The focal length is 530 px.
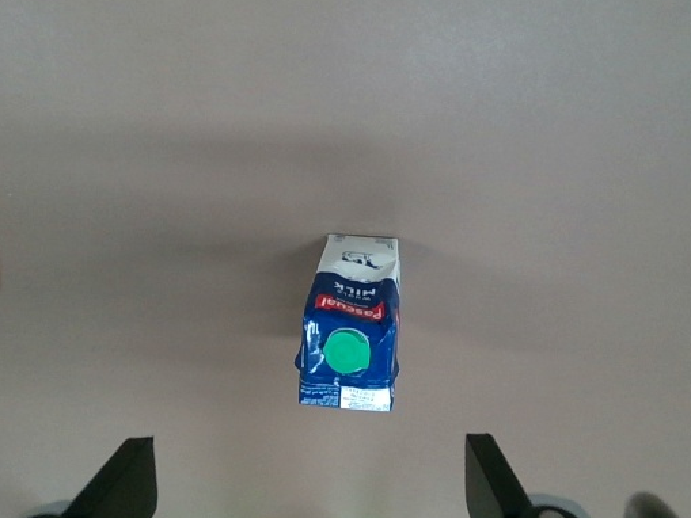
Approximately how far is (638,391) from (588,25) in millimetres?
404

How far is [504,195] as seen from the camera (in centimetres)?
54.1

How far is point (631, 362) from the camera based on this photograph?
0.590 metres

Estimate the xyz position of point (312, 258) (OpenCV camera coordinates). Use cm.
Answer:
(-3.6, -0.1, 57.6)

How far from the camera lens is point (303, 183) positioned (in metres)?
0.551

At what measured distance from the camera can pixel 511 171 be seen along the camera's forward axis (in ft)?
1.748

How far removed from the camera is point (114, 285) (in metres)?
0.601

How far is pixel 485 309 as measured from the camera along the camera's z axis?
0.582m

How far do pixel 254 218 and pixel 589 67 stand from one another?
36.7 centimetres

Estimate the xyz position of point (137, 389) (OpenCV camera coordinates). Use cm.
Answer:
(-25.5, 16.1, 64.3)

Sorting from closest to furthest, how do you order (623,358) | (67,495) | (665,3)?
(665,3)
(623,358)
(67,495)

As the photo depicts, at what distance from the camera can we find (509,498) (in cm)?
11.6

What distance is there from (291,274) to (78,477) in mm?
416

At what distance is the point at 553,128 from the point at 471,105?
84 millimetres

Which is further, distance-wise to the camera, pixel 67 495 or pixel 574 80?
pixel 67 495

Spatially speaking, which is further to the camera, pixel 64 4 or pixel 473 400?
pixel 473 400

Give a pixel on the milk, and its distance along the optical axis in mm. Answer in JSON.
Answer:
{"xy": [349, 326], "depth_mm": 390}

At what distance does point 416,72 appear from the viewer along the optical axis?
509mm
